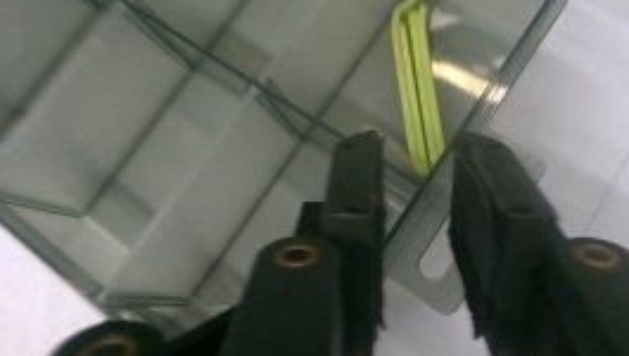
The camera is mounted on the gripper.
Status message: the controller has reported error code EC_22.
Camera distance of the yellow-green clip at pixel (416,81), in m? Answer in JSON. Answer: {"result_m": 0.150}
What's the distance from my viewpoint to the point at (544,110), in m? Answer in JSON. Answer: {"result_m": 0.150}
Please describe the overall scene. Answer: A dark gripper is positioned over the edge of a clear plastic box divided into compartments. A slender yellow-green object rests in one compartment, while the other visible compartments appear empty. The box sits on a pale surface.
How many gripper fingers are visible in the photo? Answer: Two gripper fingers are visible.
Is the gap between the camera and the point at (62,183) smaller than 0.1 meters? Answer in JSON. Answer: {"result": false}
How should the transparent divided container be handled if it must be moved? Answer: It should be held firmly and kept level so that its contents do not spill.
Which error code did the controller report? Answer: Error code EC_22.
